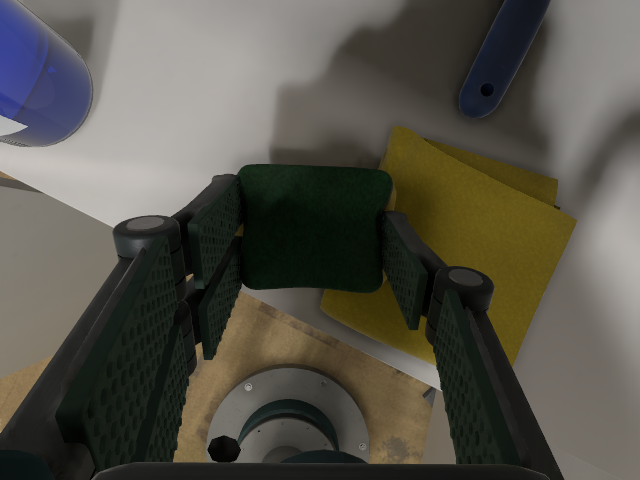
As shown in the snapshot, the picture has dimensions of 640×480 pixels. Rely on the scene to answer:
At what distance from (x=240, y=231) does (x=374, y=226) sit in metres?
0.074

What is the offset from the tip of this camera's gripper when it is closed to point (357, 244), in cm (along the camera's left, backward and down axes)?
(-2.4, -1.2, -0.2)

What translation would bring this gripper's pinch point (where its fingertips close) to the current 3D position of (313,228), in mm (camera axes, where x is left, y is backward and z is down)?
(-1, -17, -11)

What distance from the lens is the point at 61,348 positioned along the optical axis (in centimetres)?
7.3

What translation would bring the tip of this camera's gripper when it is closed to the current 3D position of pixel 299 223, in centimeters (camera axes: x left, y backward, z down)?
(0.7, -1.6, -1.3)

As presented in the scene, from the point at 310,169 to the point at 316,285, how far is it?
0.206ft

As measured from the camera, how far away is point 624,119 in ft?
0.895

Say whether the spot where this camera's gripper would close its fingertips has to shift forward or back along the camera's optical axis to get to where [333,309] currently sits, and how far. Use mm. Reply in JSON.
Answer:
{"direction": "forward", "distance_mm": 74}

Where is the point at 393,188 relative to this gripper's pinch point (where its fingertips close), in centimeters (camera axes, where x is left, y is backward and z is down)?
(-4.4, -1.8, -3.2)

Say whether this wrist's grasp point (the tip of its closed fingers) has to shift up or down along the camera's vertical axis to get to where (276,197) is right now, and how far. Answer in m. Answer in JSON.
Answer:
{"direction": "up", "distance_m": 0.027}

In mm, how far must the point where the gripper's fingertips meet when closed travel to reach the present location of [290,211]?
27

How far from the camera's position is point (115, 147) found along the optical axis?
0.871 feet

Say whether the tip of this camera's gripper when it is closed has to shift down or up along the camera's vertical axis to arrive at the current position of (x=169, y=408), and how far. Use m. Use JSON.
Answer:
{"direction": "down", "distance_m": 0.044}

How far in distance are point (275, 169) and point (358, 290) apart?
7.7cm

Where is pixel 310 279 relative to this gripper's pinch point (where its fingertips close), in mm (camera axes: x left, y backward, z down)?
(1, -17, 17)

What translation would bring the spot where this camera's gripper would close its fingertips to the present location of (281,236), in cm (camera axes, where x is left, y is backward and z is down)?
(1.6, -1.3, -0.6)

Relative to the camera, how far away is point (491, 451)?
0.072 m

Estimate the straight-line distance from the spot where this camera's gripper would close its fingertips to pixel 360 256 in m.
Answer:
0.028

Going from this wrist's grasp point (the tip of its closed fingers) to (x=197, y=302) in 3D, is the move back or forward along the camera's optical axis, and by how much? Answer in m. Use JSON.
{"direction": "back", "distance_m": 0.030}

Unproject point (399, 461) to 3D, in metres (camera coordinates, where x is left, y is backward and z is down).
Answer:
(-0.283, -1.273, 0.789)
